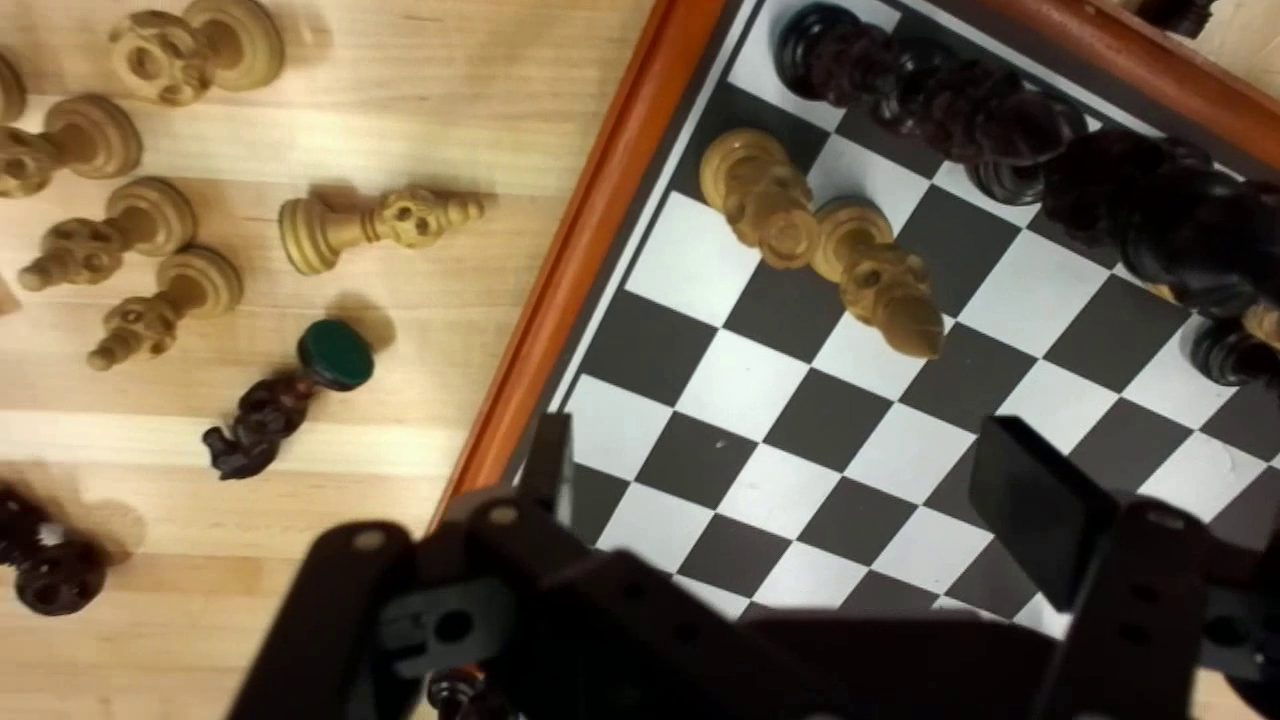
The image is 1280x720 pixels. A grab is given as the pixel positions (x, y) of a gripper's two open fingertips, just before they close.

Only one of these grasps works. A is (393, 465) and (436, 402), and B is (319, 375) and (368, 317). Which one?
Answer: B

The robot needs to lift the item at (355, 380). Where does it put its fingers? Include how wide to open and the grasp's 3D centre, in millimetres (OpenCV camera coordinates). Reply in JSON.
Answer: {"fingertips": [[281, 334], [405, 360]], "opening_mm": 48, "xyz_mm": [-115, -5, 285]}

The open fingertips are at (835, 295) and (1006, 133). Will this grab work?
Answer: No

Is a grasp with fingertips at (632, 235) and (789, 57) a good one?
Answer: No

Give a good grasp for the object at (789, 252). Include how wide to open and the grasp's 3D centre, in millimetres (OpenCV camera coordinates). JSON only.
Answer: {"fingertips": [[733, 273], [806, 126]], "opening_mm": 45, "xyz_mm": [35, -44, 204]}

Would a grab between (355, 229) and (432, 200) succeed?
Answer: No

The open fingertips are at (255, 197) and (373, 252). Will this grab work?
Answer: No

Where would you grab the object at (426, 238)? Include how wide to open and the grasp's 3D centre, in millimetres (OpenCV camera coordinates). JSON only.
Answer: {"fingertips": [[359, 314], [382, 124]], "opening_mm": 72, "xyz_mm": [-97, -49, 263]}

